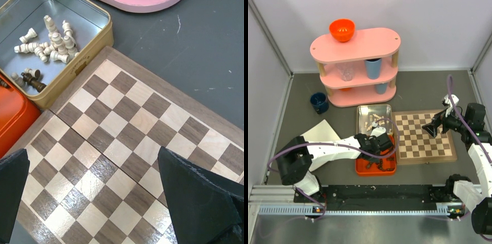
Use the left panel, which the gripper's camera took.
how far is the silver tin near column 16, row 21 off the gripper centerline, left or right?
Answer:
Roughly 15.4 centimeters left for the silver tin near column 16, row 21.
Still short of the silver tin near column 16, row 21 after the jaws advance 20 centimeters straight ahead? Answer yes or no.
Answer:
Yes.
